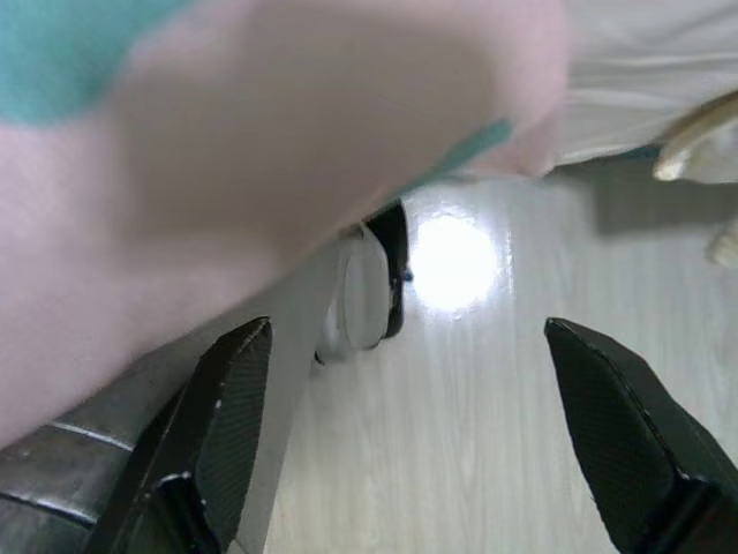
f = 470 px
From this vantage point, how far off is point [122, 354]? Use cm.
About 8.1cm.
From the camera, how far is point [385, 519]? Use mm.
Roughly 653mm from the viewpoint.
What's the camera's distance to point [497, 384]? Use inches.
About 24.6in.
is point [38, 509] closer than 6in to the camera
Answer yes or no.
yes
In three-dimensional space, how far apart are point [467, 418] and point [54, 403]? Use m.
Roughly 0.617m.
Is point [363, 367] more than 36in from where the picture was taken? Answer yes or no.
no
